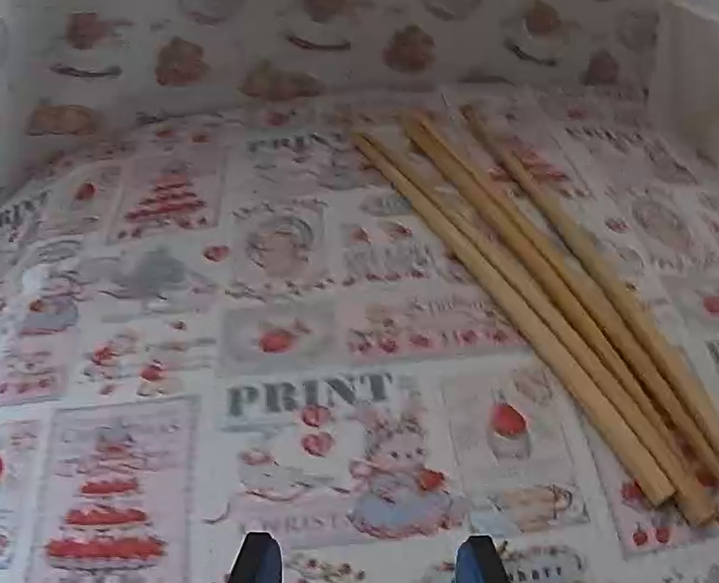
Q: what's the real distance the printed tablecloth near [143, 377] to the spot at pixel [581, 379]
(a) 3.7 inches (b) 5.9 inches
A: (b) 5.9 inches
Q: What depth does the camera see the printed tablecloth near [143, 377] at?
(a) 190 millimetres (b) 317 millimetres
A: (a) 190 millimetres
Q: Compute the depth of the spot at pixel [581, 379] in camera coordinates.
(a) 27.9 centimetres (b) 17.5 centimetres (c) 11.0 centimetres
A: (b) 17.5 centimetres
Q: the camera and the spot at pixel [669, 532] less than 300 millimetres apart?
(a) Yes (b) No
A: (a) Yes
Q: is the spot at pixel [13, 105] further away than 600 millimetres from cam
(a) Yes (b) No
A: (b) No
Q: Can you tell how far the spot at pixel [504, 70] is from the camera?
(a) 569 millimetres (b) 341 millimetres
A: (b) 341 millimetres
